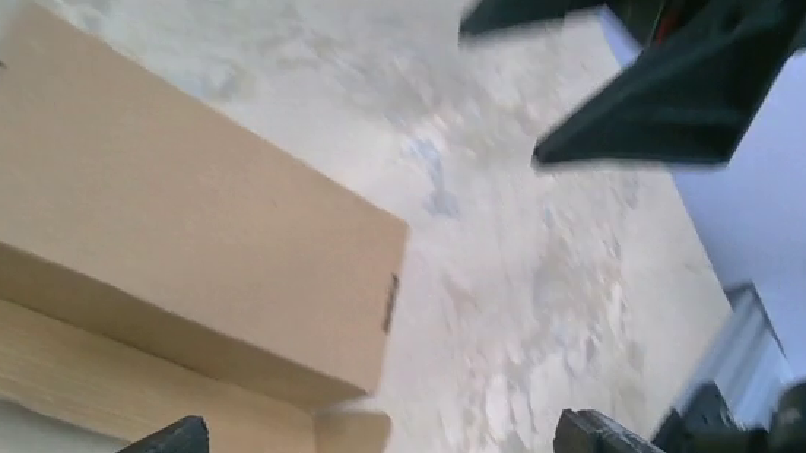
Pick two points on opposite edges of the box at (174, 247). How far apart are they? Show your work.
Physical size ≈ 13.5 cm
Endpoints: (94, 429), (230, 120)
Size in the image = √((230 - 94)² + (429 - 120)²) = 338 px
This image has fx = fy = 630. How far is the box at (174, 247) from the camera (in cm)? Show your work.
Depth = focal length × physical size / size in the image = 630 × 13.5 / 338 = 25.2 cm
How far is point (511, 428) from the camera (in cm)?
40.9
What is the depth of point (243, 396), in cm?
28.6
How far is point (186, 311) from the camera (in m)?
0.233
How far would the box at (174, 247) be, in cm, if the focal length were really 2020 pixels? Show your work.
Depth = focal length × physical size / size in the image = 2020 × 13.5 / 338 = 80.7 cm
